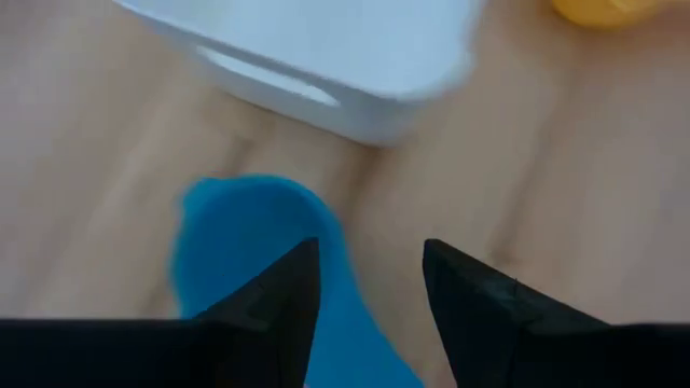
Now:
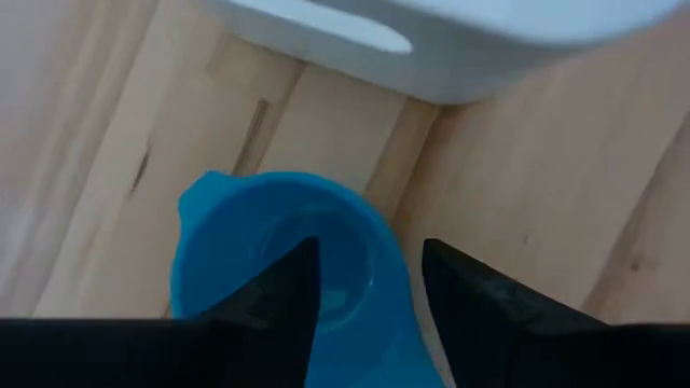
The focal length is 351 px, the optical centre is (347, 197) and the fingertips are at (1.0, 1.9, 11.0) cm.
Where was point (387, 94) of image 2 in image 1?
[334, 137]
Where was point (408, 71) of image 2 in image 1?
[342, 119]
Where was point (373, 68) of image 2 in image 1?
[322, 118]
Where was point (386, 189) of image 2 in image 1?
[333, 202]
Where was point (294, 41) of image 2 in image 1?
[268, 98]
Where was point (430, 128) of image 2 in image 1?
[363, 161]
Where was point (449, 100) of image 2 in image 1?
[373, 141]
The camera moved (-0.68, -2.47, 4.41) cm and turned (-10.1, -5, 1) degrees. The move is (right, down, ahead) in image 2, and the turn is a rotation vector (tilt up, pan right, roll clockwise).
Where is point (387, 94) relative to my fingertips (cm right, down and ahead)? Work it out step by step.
In image 1: (334, 137)
Lens distortion: small
With the camera's turn undone = (334, 137) rotated by (10.1, 5, -1) degrees = (363, 71)
Parallax in x = 363 - 387 = -24 px
Pixels from centre = 363 - 347 = 16 px
Depth = (focal length * move right - pixels from centre * move ahead) / parallax = (351 * (-0.68) - 16 * 4.41) / (-24) = (-238.68 - 70.56) / (-24) = -309.24 / (-24) = 12.9 cm
Right of the camera = (x - centre x) * depth / focal length = (387 - 347) * 12.9 / 351 = 1.5 cm
Down from the camera = (y - centre y) * depth / focal length = (94 - 197) * 12.9 / 351 = -3.8 cm
From the fingertips = (right, down, depth) - fingertips = (1.5, -3.8, 12.9) - (1.0, 1.9, 11.0) = (0.5, -5.7, 1.9) cm
Would closing now pinch that exact spot? no
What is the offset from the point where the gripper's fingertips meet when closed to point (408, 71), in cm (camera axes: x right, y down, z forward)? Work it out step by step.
In image 1: (342, 119)
Lens distortion: small
With the camera's turn undone = (342, 119) rotated by (10.1, 5, -1) degrees = (371, 50)
Parallax in x = 371 - 408 = -37 px
Pixels from centre = 371 - 347 = 24 px
Depth = (focal length * move right - pixels from centre * move ahead) / parallax = (351 * (-0.68) - 24 * 4.41) / (-37) = (-238.68 - 105.84) / (-37) = -344.52 / (-37) = 9.3 cm
Right of the camera = (x - centre x) * depth / focal length = (408 - 347) * 9.3 / 351 = 1.6 cm
Down from the camera = (y - centre y) * depth / focal length = (71 - 197) * 9.3 / 351 = -3.3 cm
From the fingertips = (right, down, depth) - fingertips = (1.6, -3.3, 9.3) - (1.0, 1.9, 11.0) = (0.6, -5.2, -1.7) cm
Would closing now pinch that exact spot? no
